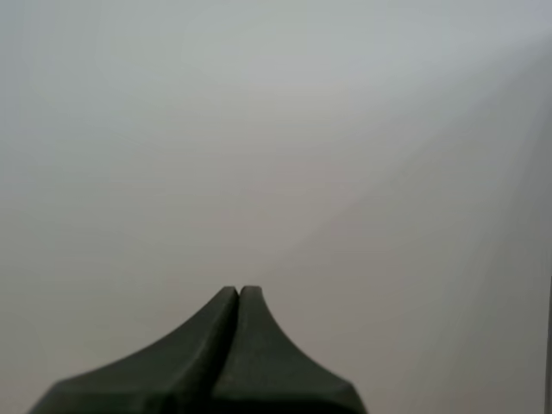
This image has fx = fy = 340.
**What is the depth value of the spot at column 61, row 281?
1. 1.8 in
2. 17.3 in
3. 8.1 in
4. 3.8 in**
2

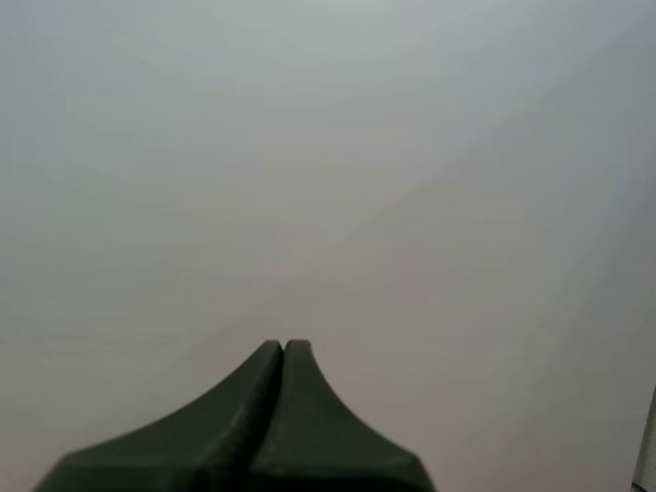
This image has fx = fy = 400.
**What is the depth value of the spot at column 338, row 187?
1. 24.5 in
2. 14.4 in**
2

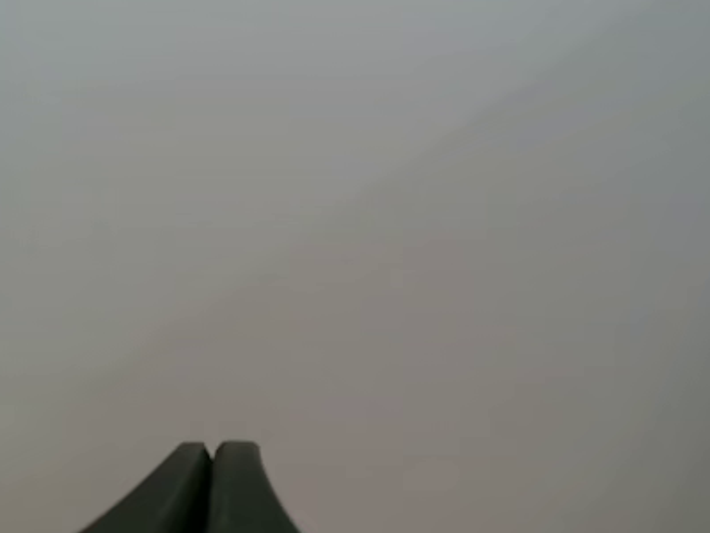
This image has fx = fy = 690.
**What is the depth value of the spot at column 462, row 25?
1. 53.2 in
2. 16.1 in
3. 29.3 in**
2

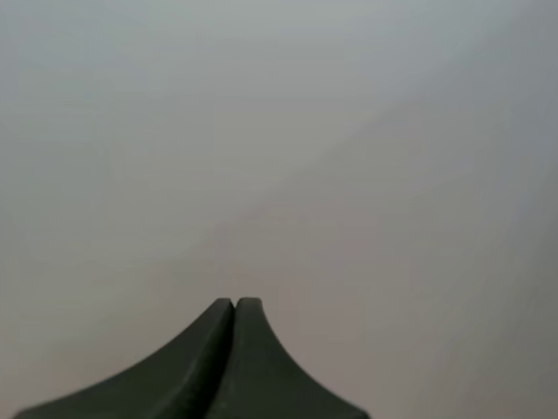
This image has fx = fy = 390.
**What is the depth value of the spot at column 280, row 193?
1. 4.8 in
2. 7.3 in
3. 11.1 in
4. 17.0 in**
4

